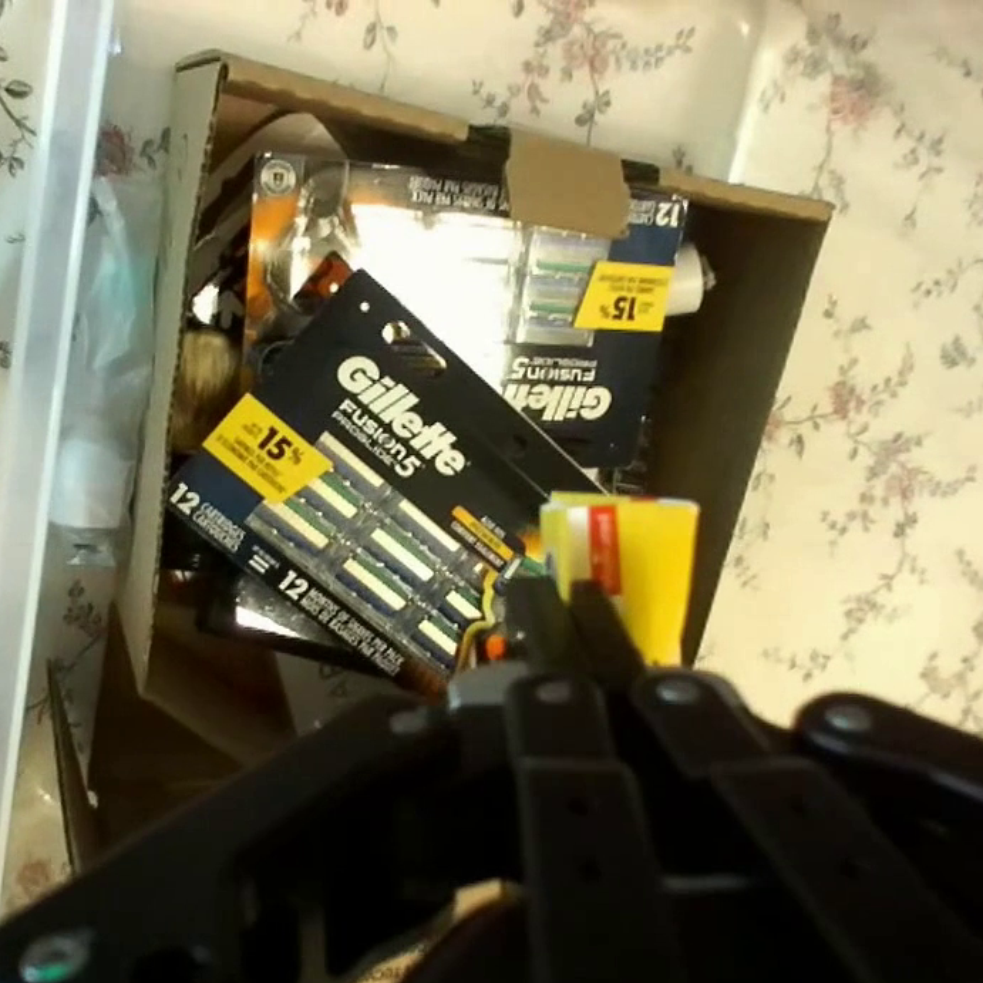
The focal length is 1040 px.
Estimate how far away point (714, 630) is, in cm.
64.0
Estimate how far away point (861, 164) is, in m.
0.56
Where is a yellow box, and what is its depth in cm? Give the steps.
Position in the image: (662, 569)
Edges: (553, 569), (690, 585)
Span in the image = √((690 − 553)² + (585 − 569)²) = 138 px
Actual span ≈ 2.2 cm
Distance = focal length × actual span ÷ span in the image = 1040 × 2.2 ÷ 138 = 16.6 cm
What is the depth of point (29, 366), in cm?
21.9
